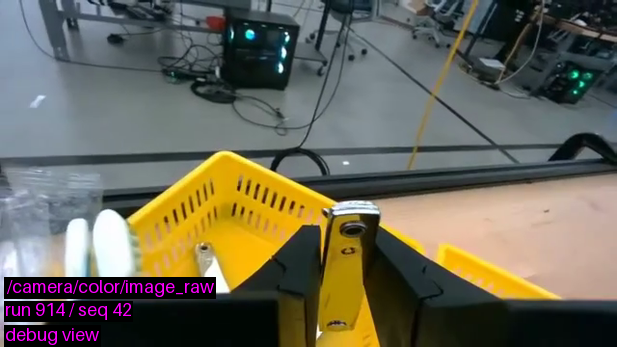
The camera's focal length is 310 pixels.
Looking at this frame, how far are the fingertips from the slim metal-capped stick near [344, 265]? 0.022 m
